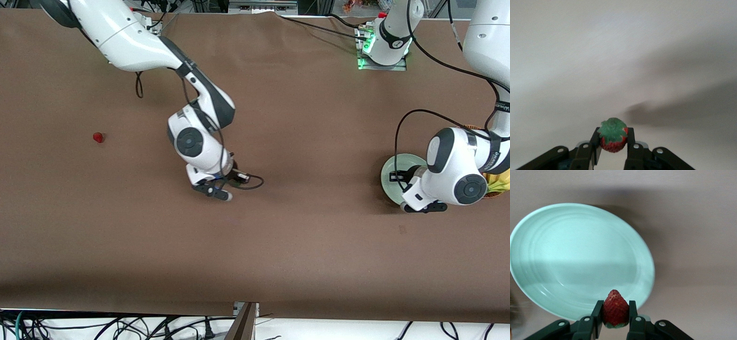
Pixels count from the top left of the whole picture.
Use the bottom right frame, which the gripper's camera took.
Looking at the picture, what's the actual width of the strawberry at pixel 615,307? Round it.
-> 3 centimeters
The strawberry at pixel 615,307 and the plate at pixel 577,259: which one is nearer to the camera?
1) the strawberry
2) the plate
-> 1
I'm wondering how far the strawberry at pixel 615,307 is from the plate at pixel 577,259.
1) 10 centimeters
2) 5 centimeters
3) 1 centimeter
4) 2 centimeters
-> 1
